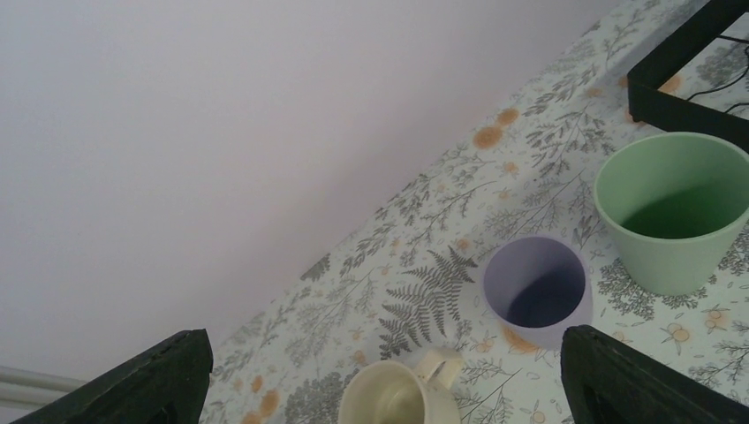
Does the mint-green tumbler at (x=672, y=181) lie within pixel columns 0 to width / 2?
no

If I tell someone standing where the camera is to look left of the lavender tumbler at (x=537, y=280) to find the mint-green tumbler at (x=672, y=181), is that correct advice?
no

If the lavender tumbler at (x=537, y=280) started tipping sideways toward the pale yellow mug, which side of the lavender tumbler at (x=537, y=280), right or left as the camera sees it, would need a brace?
left

